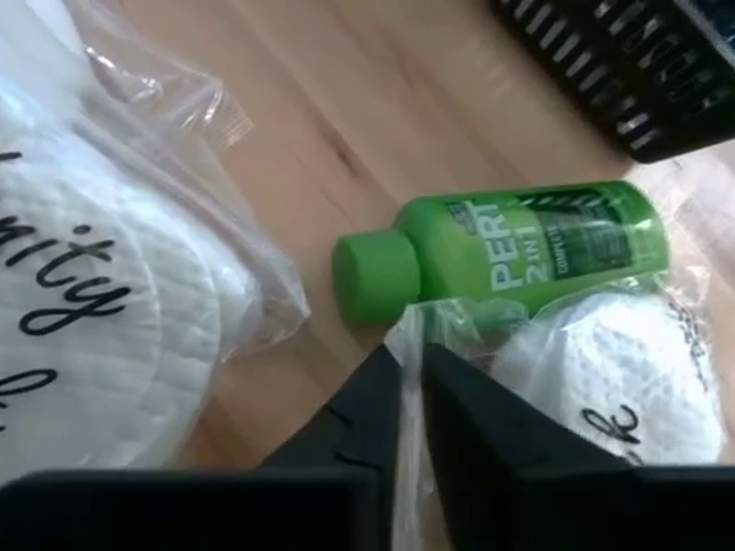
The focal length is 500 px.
(1) Depth of the point at (144,447) from the viewer? No need to be exact. Don't use digits.
Solution: Eighty-nine millimetres.
(2) Let me know the depth of the point at (16,216). No need to be exact. Don't use digits.
Solution: Eighty-two millimetres.
(3) Does the point at (115,404) or the point at (524,260) sit farther from the camera?
Solution: The point at (524,260).
(4) Say whether the point at (676,120) sits closer to the lens than the point at (251,421) does. Yes or no?
Solution: No.
(5) Compute the depth of the point at (460,107) in camera coordinates. No need to be exact. Don't use digits.
Solution: One hundred sixty-seven millimetres.
